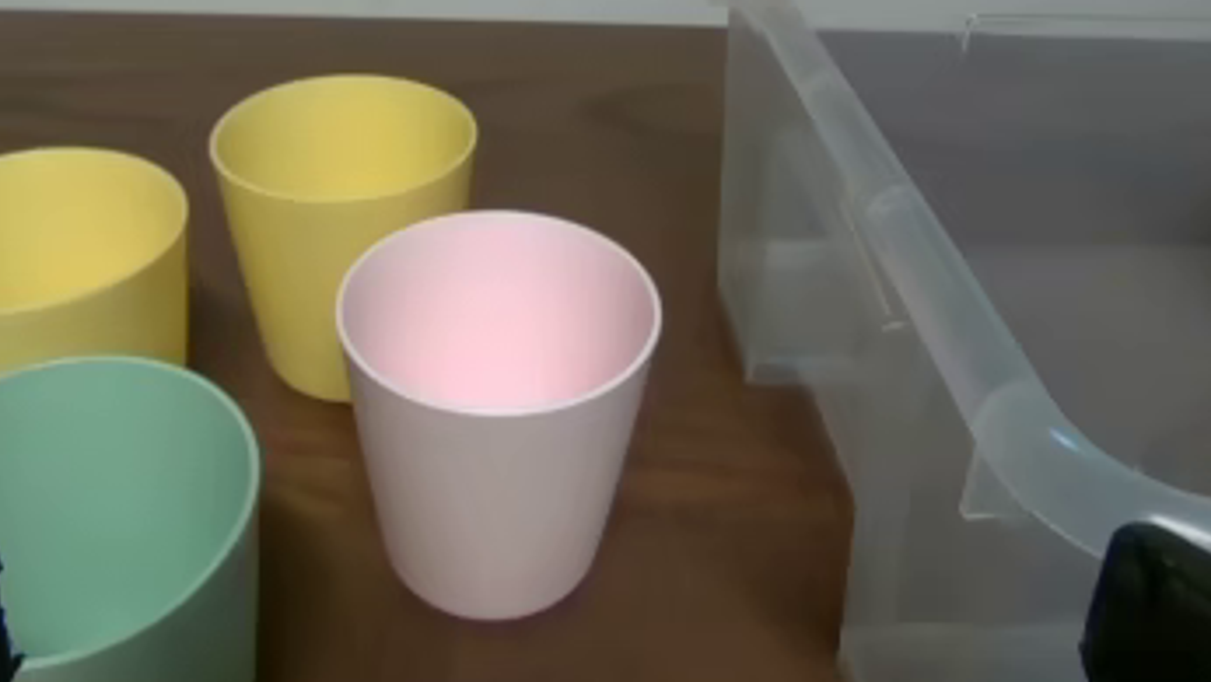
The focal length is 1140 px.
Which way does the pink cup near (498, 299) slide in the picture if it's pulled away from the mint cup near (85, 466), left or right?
right

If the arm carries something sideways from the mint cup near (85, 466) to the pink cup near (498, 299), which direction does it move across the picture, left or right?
right

